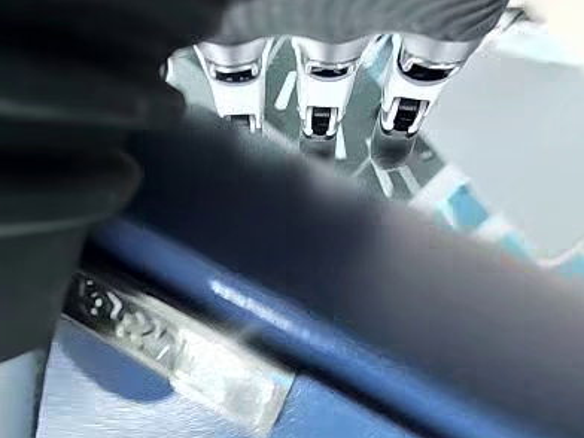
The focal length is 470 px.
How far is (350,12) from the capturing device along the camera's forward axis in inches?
3.72

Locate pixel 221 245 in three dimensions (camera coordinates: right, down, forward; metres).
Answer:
(-0.013, 0.005, 0.088)

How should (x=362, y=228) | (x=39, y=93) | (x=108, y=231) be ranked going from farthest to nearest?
(x=362, y=228) > (x=108, y=231) > (x=39, y=93)

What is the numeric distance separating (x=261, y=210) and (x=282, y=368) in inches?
1.28

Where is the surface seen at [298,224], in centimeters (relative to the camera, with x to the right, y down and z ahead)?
(0.2, 0.1, 10.0)

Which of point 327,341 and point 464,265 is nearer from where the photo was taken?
point 327,341

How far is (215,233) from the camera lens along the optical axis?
89mm

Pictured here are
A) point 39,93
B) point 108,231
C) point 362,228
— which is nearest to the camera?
point 39,93

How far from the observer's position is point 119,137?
6.4 centimetres

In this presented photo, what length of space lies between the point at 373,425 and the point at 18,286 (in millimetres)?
68

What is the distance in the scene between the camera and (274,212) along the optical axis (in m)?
0.100

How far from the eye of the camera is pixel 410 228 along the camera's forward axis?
113 millimetres

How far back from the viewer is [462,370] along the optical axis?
3.57 inches

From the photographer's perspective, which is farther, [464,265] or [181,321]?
[464,265]

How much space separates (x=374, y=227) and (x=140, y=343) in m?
0.057

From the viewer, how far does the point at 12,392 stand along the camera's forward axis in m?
0.064

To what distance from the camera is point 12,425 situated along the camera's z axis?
0.219 ft

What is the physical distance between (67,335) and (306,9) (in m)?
0.081

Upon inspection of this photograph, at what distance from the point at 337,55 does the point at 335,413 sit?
0.267ft

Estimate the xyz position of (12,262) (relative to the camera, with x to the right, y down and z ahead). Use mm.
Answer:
(-35, 5, 55)

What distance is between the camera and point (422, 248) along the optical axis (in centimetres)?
11.1

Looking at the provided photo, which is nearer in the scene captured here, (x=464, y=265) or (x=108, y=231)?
(x=108, y=231)
